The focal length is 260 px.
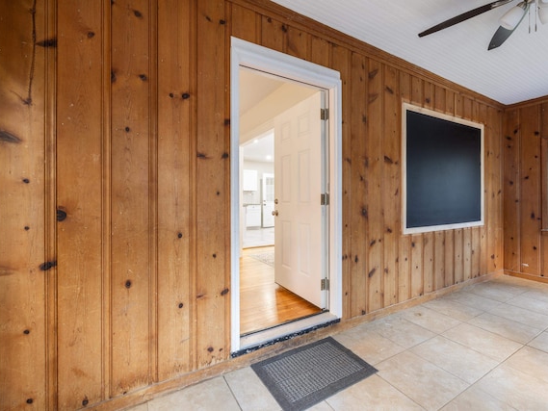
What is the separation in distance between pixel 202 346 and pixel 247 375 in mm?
368

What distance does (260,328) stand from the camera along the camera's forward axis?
2.15 metres

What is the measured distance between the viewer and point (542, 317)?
8.13 ft

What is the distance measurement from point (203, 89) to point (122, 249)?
1114 millimetres

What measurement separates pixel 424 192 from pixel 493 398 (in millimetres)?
1945

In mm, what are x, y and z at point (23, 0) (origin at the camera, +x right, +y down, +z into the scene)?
(-1231, -1012, 1319)

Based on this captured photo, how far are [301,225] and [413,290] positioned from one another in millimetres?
1448

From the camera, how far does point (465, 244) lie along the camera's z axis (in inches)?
132

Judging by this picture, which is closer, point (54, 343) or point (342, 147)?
point (54, 343)

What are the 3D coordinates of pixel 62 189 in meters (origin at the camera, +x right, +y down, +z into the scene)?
(-1.10, -0.09, 1.38)

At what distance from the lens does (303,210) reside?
2717 millimetres

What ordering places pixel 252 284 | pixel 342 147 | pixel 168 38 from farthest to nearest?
pixel 252 284 > pixel 342 147 > pixel 168 38

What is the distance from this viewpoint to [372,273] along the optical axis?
2.50 meters

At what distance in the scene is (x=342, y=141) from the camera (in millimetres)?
2310

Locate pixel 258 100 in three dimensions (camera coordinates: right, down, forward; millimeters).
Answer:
(-224, -1580, 3908)

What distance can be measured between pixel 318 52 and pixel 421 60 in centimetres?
125

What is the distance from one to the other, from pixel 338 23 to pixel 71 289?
102 inches

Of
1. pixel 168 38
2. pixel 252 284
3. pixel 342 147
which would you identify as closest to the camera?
pixel 168 38

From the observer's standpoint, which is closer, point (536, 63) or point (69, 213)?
point (69, 213)

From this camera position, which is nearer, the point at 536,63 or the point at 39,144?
the point at 39,144

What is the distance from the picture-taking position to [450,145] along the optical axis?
310cm

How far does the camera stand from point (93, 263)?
1454mm

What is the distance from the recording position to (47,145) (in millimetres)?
1359
